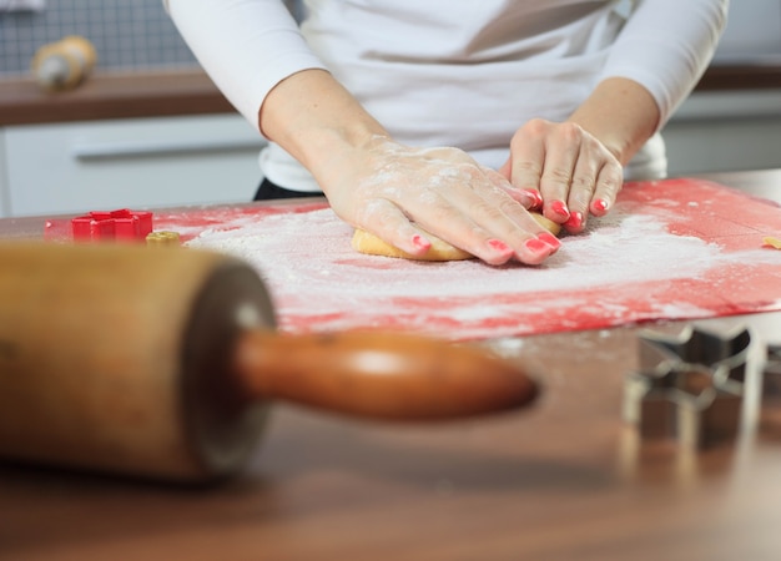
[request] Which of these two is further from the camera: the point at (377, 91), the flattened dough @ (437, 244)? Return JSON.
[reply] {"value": "point at (377, 91)"}
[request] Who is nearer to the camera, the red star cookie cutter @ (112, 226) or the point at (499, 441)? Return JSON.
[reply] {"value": "point at (499, 441)"}
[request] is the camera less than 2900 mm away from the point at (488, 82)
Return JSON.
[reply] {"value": true}
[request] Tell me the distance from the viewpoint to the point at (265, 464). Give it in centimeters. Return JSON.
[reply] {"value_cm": 87.3}
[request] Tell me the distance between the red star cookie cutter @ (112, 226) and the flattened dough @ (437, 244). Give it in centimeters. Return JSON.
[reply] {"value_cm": 26.7}
